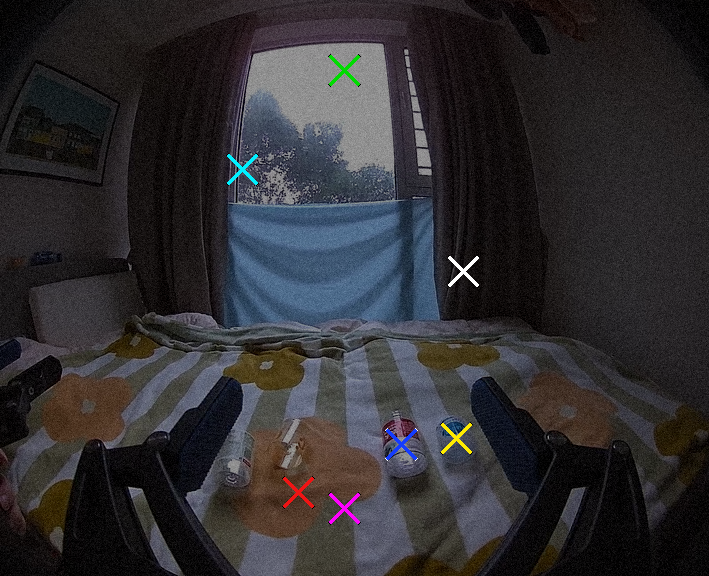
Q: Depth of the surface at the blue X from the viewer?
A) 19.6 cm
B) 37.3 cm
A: B)
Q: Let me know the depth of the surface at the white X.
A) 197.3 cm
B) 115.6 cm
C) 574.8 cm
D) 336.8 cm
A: B)
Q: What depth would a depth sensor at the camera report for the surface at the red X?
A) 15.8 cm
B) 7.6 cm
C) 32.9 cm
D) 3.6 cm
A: C)
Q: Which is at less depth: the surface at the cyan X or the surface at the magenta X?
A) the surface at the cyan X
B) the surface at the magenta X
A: B)
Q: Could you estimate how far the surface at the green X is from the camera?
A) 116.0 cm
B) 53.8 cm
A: A)
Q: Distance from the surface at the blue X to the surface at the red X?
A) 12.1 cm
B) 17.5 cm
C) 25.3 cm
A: B)
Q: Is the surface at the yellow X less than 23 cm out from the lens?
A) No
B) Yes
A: A)
